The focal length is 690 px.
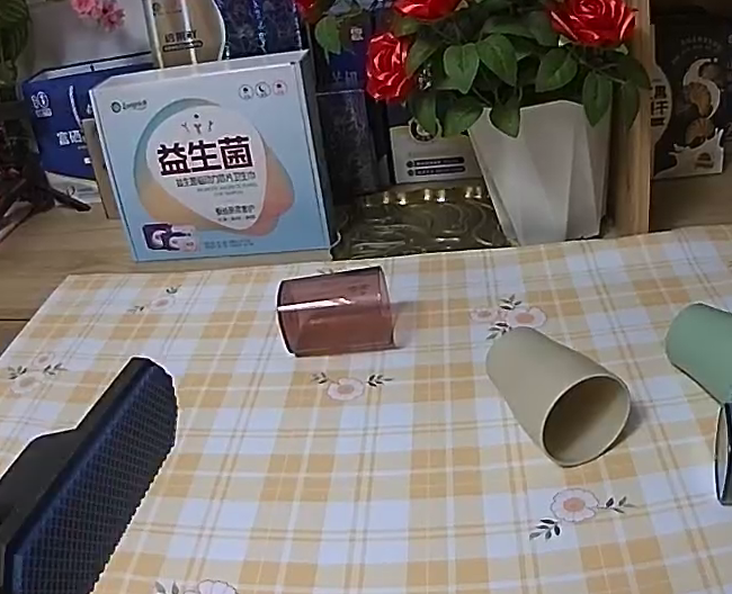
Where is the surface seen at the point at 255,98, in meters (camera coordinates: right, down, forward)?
(-0.130, -0.223, 0.764)

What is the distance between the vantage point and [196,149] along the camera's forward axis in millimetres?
802

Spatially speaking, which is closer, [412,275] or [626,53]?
[626,53]

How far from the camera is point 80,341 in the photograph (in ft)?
2.234

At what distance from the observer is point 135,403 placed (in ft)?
0.347

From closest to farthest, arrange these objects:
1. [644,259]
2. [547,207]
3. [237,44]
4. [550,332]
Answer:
[550,332] < [644,259] < [547,207] < [237,44]

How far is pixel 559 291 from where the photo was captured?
0.651 meters

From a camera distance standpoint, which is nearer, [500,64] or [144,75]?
[500,64]

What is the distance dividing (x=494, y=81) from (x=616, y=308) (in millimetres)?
247

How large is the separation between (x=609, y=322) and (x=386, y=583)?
12.65 inches

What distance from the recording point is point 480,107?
65.1 centimetres

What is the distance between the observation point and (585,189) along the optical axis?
71.5 cm

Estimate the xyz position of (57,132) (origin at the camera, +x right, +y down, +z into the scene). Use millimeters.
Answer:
(-505, -243, 1024)

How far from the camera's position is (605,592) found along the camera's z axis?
365 millimetres

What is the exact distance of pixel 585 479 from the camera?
0.446 metres

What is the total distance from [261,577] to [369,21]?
69.5cm

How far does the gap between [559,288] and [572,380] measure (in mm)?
241

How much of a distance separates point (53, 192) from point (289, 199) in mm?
515

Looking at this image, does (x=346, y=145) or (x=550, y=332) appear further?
(x=346, y=145)

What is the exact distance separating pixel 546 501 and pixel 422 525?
3.22 inches

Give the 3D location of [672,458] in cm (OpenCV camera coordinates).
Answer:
(20.7, 12.0, 44.2)

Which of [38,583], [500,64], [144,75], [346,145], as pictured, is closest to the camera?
[38,583]

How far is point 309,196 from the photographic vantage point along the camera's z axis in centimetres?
82.3
